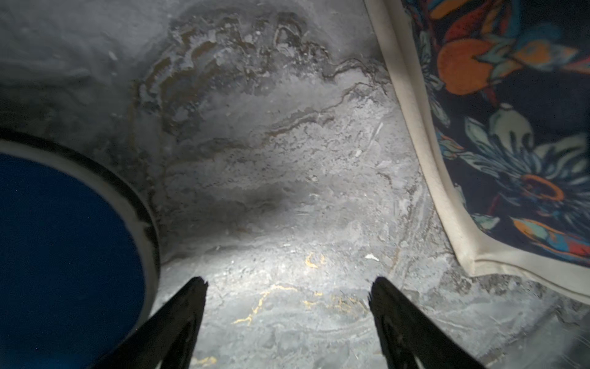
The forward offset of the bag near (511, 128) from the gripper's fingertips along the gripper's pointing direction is 3.1 cm.
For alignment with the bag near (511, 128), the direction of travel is right.
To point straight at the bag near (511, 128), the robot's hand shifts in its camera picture up.
